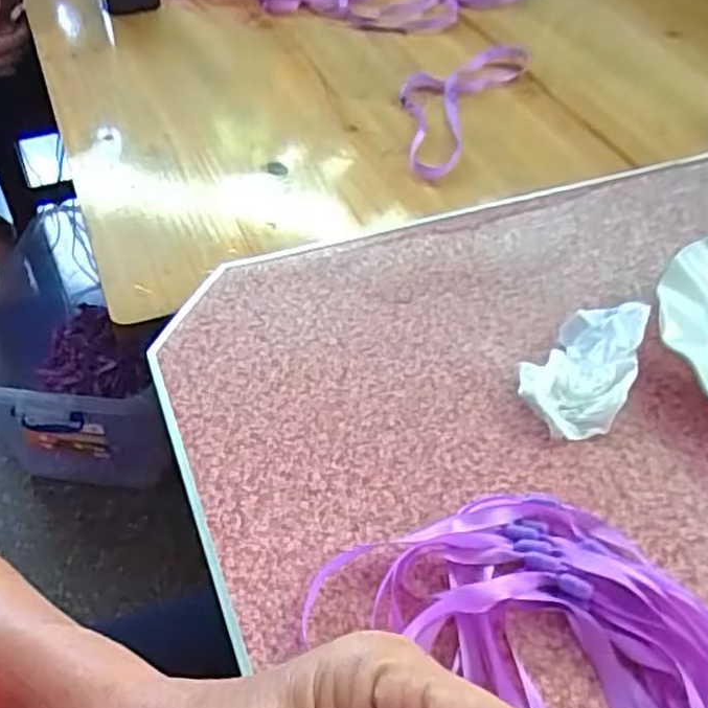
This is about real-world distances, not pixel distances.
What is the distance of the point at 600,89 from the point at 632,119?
53 millimetres

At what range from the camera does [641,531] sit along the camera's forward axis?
0.382 metres

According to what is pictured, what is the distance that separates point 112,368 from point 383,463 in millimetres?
976

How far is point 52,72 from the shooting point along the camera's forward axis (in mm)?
766

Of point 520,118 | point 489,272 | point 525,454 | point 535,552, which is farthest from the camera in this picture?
point 520,118

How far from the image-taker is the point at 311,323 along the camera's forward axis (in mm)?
477

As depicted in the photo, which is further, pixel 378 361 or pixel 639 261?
pixel 639 261

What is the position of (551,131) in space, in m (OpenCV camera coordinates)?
(0.175, -0.197, 0.687)

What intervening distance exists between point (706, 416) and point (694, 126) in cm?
38.9

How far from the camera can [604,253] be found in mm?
540

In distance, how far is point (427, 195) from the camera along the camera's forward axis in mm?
633

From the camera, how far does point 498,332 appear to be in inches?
18.93

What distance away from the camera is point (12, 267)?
4.914ft

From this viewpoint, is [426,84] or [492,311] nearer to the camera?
[492,311]

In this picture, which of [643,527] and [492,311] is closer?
[643,527]

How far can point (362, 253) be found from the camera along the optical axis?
1.736 ft

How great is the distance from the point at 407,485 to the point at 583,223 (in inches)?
10.56

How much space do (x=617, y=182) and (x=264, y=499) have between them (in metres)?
0.389

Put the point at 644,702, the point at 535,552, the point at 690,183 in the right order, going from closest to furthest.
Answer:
the point at 644,702, the point at 535,552, the point at 690,183

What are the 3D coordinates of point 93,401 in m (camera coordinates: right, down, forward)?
(-0.383, 0.070, 1.021)

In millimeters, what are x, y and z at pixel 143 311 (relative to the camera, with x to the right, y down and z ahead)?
(-156, -31, 524)

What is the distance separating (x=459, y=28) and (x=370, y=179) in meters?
0.292

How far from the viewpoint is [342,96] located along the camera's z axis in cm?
74.1
